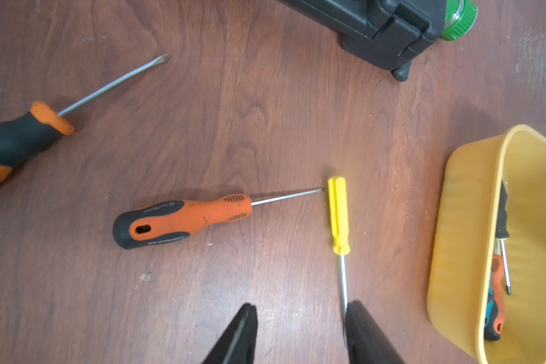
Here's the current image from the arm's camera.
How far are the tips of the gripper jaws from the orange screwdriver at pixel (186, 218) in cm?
9.5cm
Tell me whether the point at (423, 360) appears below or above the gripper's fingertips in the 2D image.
below
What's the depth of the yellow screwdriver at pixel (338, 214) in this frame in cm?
19.9cm
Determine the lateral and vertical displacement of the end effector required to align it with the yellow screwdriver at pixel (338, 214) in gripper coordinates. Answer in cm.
3.2cm to the right and 2.3cm down
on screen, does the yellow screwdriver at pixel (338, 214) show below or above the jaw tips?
above
